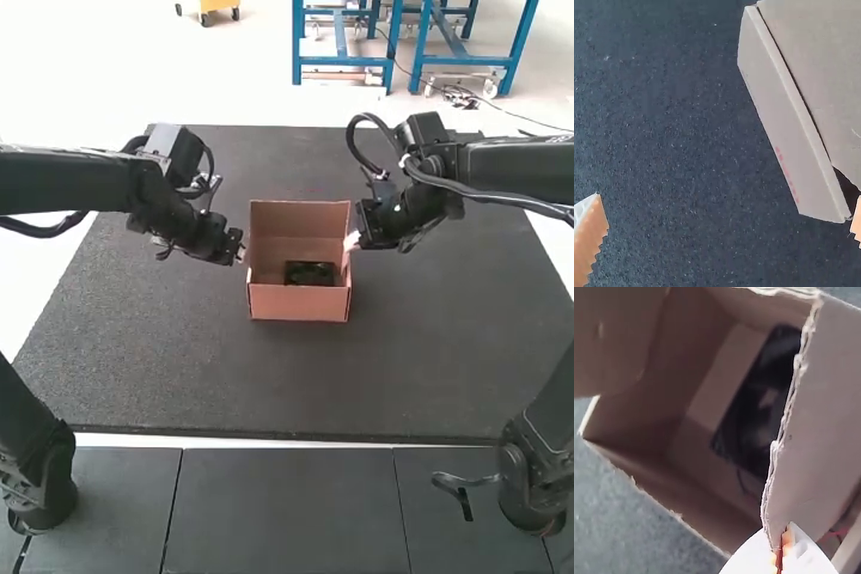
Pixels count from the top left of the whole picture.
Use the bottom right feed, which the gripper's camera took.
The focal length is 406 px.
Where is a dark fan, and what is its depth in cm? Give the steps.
Location: (756, 418)
Edge pixels: (736, 467), (773, 328)
Apparent size = √((773 - 736)² + (467 - 328)²) = 144 px
Real size ≈ 9.4 cm
Distance = focal length · real size / apparent size = 406 · 9.4 / 144 = 26.5 cm
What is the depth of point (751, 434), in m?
0.256
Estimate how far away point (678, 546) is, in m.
0.289
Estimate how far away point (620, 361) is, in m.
0.213
